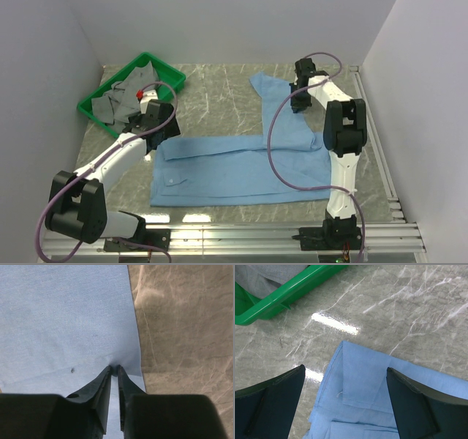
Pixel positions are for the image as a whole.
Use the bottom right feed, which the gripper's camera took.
<question>The green tray located at (289,291) sits on which side of the fingers, left or right?</question>
<answer>left</answer>
<question>What distance along the pointing axis separates the jaws from the green tray located at (289,291)?</question>
<answer>3.4 inches</answer>
